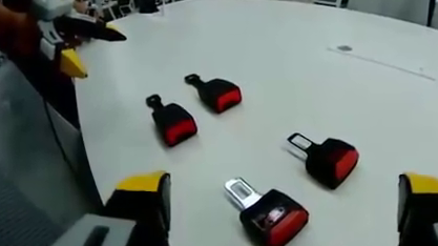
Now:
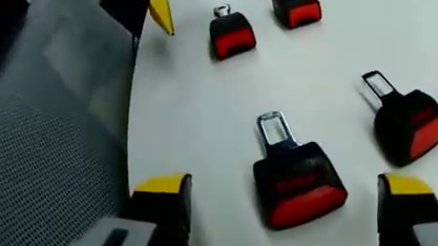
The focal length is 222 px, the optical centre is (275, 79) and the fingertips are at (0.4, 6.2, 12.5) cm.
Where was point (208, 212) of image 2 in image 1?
out of view
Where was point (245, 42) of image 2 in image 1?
[189, 130]
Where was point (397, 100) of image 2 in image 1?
[317, 149]
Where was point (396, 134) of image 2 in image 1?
[323, 169]
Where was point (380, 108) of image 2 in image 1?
[307, 157]
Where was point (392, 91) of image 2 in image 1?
[311, 144]
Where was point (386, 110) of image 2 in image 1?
[311, 157]
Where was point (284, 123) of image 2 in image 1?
[244, 184]
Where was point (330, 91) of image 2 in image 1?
[267, 155]
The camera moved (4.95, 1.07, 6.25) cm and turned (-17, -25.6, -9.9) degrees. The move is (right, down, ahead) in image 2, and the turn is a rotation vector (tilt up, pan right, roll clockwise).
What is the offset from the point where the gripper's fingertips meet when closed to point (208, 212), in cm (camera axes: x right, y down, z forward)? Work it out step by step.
In image 1: out of view, so can't triangulate
Depth ≈ 13.1 cm
Right of the camera ≈ -4.7 cm
Down from the camera ≈ 9.4 cm
Offset = (right, down, depth) − fingertips = (-4.7, 9.4, 13.1) − (0.4, 6.2, 12.5) = (-5.1, 3.2, 0.6) cm
Between the fingers? no
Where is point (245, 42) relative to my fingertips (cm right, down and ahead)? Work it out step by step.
In image 1: (189, 130)
Lens distortion: too large to triangulate
Depth ≈ 24.9 cm
Right of the camera = (x − centre x) × depth ÷ focal length = (245 − 275) × 24.9 ÷ 222 = -3.4 cm
Down from the camera = (y − centre y) × depth ÷ focal length = (42 − 79) × 24.9 ÷ 222 = -4.1 cm
Offset = (right, down, depth) − fingertips = (-3.4, -4.1, 24.9) − (0.4, 6.2, 12.5) = (-3.8, -10.3, 12.4) cm
Between the fingers? no
